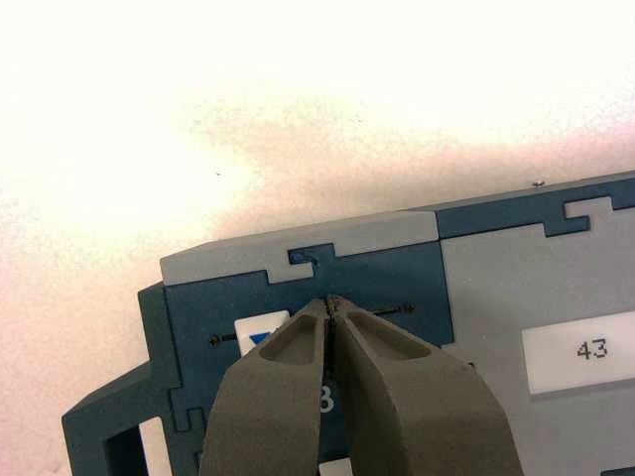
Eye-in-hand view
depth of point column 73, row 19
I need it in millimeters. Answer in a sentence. The distance between the lens and point column 73, row 19 is 223 mm.
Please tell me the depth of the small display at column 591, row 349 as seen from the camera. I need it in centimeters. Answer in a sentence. The estimated depth of the small display at column 591, row 349 from the camera is 15.6 cm.
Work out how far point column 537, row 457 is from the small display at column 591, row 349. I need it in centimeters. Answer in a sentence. The small display at column 591, row 349 lies at a distance from point column 537, row 457 of about 4.5 cm.
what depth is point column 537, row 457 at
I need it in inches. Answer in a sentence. The distance between the lens and point column 537, row 457 is 6.2 in.
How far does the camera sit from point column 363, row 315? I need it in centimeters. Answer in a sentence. From the viewpoint of this photo, point column 363, row 315 is 11.6 cm away.
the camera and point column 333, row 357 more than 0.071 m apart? Yes.
